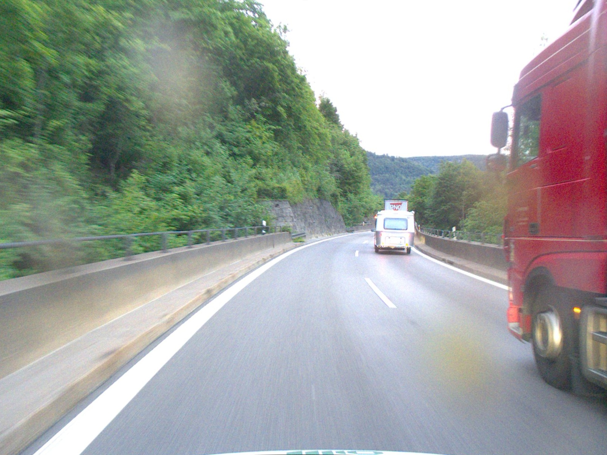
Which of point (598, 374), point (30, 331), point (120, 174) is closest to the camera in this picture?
point (598, 374)

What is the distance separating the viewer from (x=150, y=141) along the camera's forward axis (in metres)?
35.1

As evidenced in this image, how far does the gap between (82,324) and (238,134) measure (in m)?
41.2

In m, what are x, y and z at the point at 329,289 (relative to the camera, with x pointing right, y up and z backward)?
(0.62, -1.42, -14.71)

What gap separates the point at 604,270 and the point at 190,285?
950cm

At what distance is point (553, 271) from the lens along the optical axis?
606 cm

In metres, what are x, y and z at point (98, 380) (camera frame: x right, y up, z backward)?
(-1.84, -1.30, -5.48)

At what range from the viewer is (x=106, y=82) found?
3369 centimetres

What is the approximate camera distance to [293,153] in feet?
203

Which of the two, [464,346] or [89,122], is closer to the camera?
[464,346]

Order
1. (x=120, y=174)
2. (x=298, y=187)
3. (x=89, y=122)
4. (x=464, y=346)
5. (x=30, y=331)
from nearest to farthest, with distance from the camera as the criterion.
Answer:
(x=30, y=331) → (x=464, y=346) → (x=89, y=122) → (x=120, y=174) → (x=298, y=187)

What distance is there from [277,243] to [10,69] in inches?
642

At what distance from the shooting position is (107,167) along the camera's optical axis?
36.4m

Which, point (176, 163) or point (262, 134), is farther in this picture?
point (262, 134)

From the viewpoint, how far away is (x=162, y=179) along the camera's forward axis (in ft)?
106

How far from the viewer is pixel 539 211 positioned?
6.46m

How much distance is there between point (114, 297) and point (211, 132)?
44.3 meters

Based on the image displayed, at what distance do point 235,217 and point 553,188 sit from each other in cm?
3028

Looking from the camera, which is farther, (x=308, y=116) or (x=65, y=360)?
(x=308, y=116)

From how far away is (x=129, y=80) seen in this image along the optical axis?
27.6 m

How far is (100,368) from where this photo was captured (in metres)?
5.68

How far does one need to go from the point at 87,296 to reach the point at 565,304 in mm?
5349

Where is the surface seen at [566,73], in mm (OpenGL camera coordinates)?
(2539, 1416, -5910)
